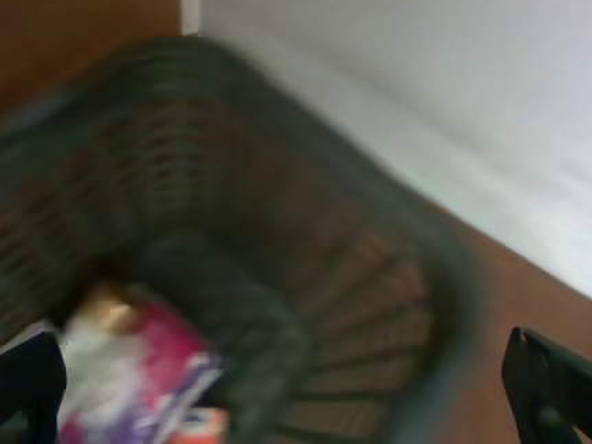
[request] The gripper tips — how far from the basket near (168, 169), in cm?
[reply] 35 centimetres.
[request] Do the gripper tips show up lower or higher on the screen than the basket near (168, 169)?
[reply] Lower.
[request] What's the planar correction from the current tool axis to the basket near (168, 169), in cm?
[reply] Left: 11 centimetres, down: 9 centimetres.
